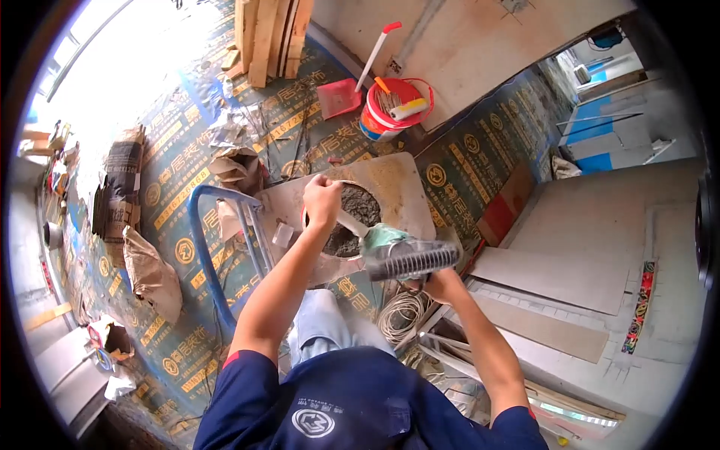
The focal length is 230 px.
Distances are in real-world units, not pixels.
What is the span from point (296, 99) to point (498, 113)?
1.819 metres

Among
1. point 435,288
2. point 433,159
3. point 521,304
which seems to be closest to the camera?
point 435,288

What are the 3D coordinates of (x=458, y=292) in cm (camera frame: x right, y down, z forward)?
(18.7, 12.3, 41.5)

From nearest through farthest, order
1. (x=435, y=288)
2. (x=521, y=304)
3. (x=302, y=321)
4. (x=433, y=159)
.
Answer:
1. (x=435, y=288)
2. (x=302, y=321)
3. (x=521, y=304)
4. (x=433, y=159)

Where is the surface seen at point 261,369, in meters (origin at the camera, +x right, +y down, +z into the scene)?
(-0.134, 0.184, 0.241)

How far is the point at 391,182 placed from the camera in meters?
1.254

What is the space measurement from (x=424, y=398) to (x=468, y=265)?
138.2cm

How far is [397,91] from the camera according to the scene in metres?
1.104

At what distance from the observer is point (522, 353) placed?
0.798 metres

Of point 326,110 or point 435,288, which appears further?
point 326,110

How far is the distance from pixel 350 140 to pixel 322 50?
82.2 centimetres

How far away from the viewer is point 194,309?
1148 millimetres

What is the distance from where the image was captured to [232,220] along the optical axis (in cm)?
117.1

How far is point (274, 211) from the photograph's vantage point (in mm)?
1148

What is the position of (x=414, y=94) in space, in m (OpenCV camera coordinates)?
(0.295, -0.781, 1.141)

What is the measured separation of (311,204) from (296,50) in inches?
48.99

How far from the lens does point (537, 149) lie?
1824 millimetres

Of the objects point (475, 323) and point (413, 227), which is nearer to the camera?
point (475, 323)

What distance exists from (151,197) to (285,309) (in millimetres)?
1485

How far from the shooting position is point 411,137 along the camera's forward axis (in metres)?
1.416

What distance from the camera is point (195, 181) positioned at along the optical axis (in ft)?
3.789

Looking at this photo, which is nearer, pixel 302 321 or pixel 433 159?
pixel 302 321

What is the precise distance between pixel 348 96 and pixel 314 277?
1.171 m
